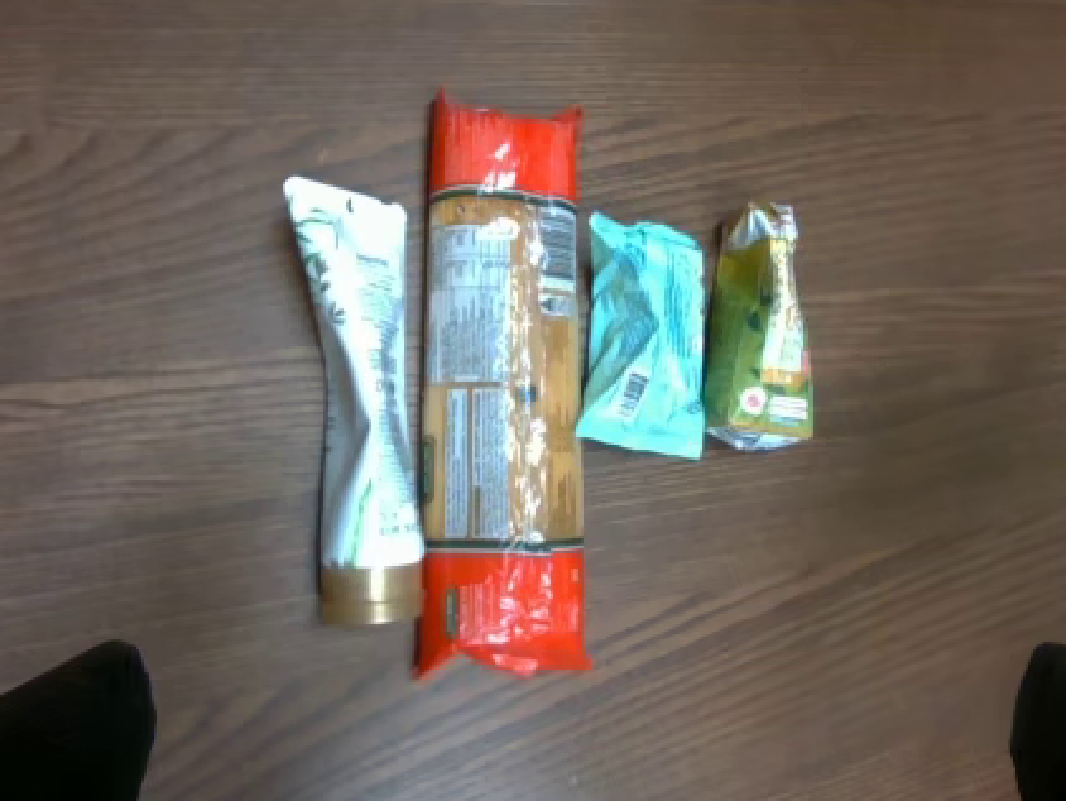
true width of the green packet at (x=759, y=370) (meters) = 0.052
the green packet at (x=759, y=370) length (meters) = 0.136
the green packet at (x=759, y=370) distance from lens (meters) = 0.449
